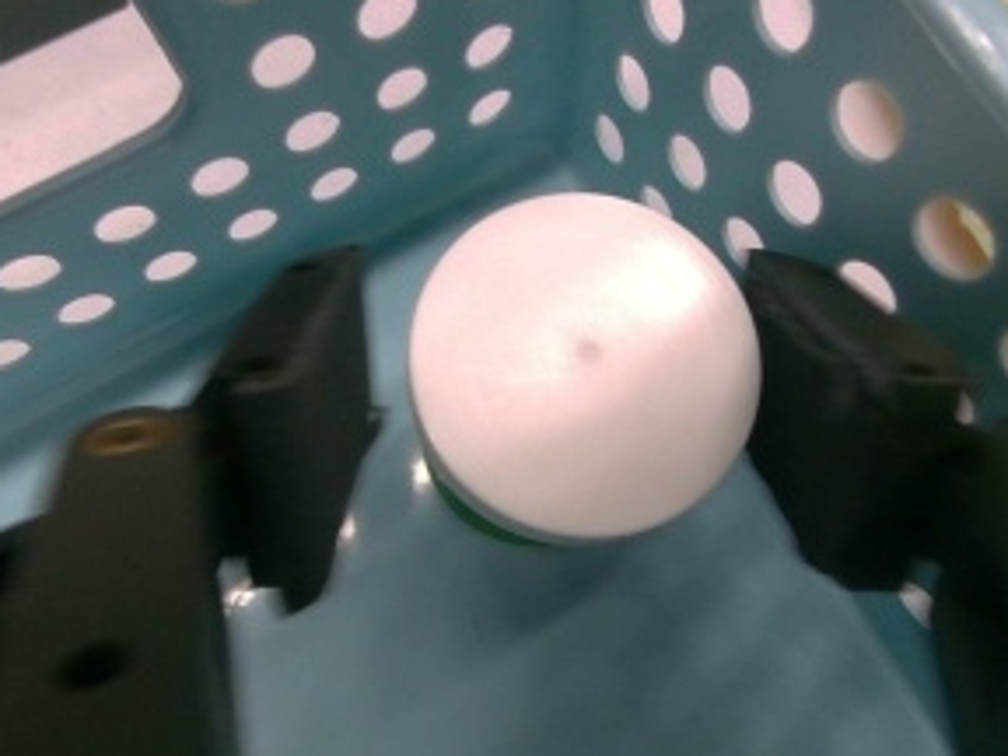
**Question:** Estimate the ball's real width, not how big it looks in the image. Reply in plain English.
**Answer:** Best guess: 1.5 in.

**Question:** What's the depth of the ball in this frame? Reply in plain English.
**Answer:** About 3.1 in from the camera.

